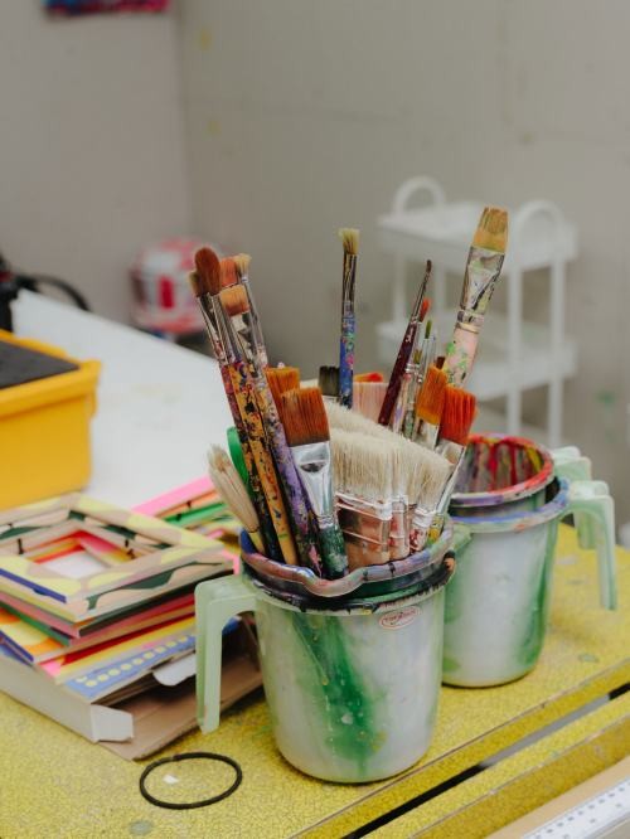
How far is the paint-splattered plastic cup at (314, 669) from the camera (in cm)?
76.8
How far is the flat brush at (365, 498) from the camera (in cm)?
73.1
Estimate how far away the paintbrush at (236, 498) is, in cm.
75.7
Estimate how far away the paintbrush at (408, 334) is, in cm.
84.3
